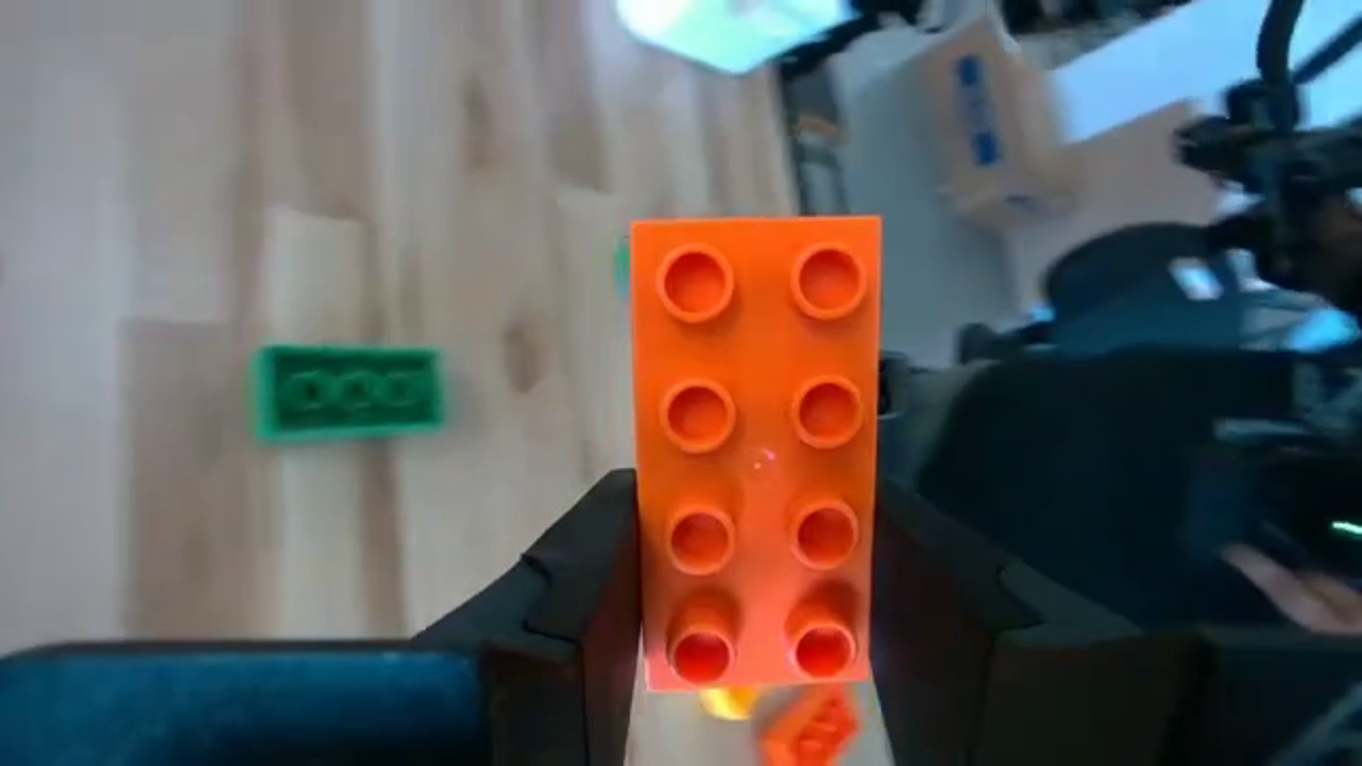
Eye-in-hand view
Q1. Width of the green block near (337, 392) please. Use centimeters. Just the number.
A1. 3.3

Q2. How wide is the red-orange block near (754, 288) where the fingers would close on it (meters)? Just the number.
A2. 0.031

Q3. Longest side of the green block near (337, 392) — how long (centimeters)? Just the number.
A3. 6.4

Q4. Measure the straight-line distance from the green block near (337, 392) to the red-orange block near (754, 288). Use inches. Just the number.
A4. 8.4

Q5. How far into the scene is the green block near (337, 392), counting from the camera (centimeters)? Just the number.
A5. 25.0

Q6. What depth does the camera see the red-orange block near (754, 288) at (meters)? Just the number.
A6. 0.087

